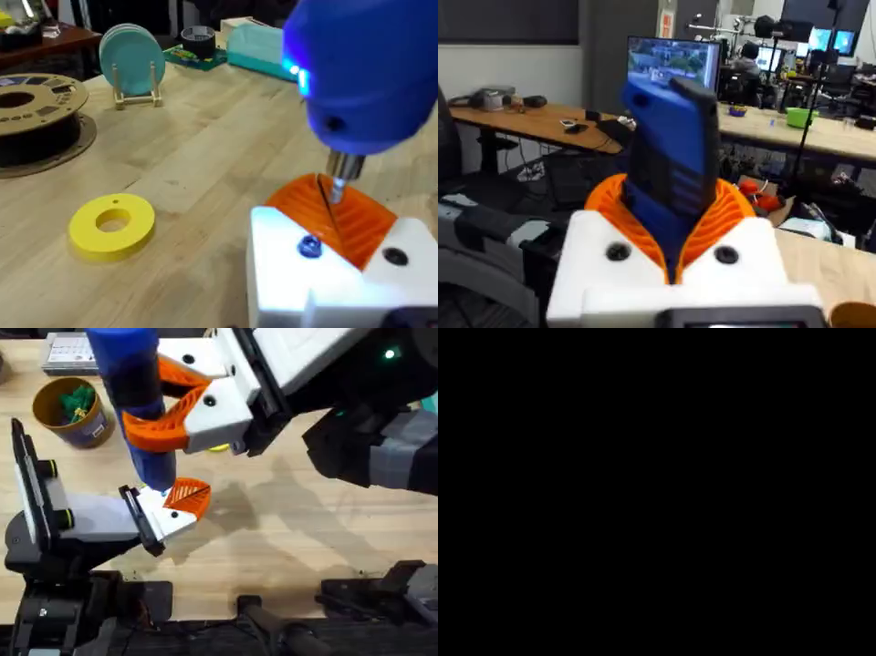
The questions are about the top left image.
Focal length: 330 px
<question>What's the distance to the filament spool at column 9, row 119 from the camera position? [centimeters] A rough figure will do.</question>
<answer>44</answer>
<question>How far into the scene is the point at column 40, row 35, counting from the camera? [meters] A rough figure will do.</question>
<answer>1.23</answer>
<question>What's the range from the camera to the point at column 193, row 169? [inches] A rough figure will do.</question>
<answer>19</answer>
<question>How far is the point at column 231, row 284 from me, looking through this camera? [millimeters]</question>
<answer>324</answer>
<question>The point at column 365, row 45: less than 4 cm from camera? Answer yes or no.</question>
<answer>No.</answer>
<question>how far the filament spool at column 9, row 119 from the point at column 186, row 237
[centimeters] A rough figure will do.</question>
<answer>28</answer>
